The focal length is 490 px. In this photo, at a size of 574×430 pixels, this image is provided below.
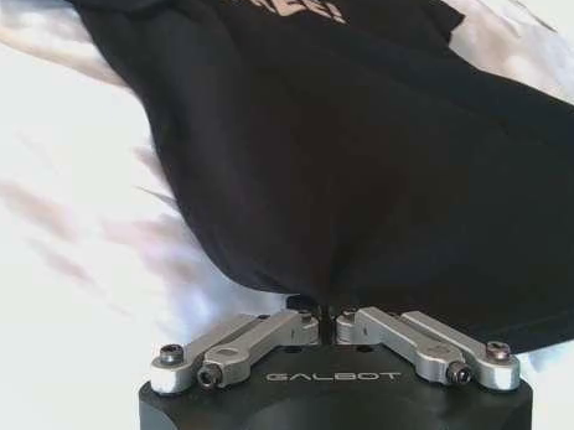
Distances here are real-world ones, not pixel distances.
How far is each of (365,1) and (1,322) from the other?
60.7 cm

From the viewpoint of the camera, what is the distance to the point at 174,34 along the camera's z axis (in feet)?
1.356

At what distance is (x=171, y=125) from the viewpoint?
323mm

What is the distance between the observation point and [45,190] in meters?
0.272

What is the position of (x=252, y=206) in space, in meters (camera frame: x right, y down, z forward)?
(-0.019, -0.005, 0.277)

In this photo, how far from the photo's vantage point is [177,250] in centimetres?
26.2

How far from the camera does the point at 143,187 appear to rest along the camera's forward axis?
289mm

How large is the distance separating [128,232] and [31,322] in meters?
0.066

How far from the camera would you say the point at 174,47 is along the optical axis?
1.291 ft

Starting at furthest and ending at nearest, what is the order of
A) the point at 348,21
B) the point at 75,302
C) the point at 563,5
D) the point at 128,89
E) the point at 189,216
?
the point at 563,5
the point at 348,21
the point at 128,89
the point at 189,216
the point at 75,302

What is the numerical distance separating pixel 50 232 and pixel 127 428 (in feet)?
0.357

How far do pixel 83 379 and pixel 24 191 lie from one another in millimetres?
119

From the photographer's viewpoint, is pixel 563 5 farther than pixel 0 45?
Yes

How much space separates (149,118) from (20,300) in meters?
0.148

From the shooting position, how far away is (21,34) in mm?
366

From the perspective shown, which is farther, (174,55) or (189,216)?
(174,55)

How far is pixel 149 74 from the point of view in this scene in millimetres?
364

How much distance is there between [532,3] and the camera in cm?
91.5

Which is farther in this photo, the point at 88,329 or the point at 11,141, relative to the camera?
the point at 11,141

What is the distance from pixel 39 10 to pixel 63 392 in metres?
0.340

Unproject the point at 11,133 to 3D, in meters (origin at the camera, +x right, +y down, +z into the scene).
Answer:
(-0.168, -0.050, 0.296)

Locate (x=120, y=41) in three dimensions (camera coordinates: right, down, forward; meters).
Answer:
(-0.136, -0.142, 0.393)

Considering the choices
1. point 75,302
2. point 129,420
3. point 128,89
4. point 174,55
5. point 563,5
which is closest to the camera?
point 129,420
